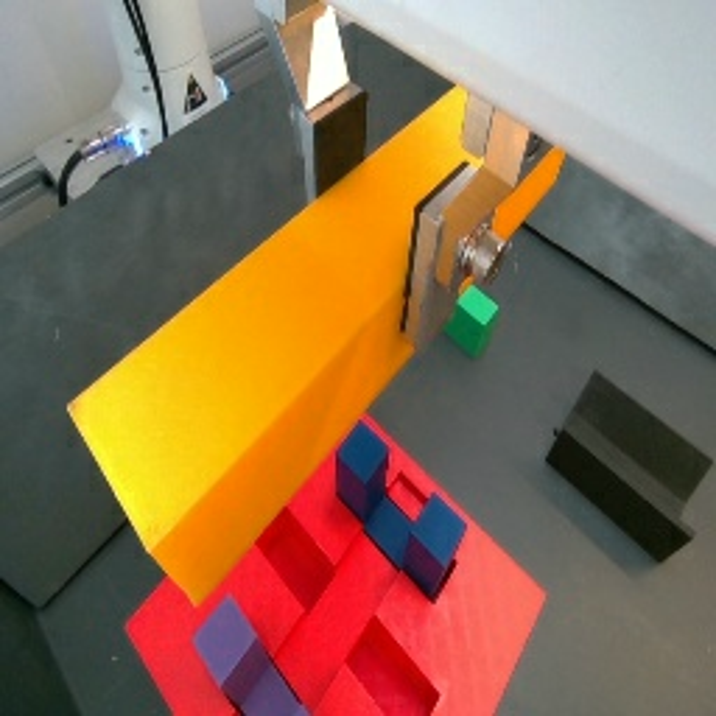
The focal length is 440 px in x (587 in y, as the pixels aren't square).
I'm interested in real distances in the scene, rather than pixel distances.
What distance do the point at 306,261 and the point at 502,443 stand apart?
0.374 metres

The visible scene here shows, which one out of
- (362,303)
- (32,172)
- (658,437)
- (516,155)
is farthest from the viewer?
(32,172)

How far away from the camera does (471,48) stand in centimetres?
6.5

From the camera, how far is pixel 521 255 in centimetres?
59.3

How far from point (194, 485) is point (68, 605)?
1.227 feet

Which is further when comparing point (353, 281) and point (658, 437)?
point (658, 437)

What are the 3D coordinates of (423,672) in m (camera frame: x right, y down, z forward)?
(0.053, 0.169, 0.314)

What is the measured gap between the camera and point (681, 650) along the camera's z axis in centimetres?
36.9

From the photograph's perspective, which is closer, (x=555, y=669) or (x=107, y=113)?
(x=555, y=669)

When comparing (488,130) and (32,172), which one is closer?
(488,130)

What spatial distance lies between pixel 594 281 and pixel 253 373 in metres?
0.574

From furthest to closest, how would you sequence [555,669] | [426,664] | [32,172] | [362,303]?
[32,172], [555,669], [426,664], [362,303]

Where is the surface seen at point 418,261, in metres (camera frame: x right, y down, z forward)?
(0.020, -0.022, 0.127)

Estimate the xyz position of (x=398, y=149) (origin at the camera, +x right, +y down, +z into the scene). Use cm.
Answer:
(1.9, -6.2, 17.0)

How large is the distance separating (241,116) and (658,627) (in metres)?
0.541

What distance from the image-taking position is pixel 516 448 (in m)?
0.457

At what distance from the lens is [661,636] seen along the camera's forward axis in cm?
37.4

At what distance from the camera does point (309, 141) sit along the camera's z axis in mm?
145

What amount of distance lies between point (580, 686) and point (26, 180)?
0.886 metres

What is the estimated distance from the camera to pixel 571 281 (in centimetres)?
57.0

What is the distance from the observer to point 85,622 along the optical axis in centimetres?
37.6

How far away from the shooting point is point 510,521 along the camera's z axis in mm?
421
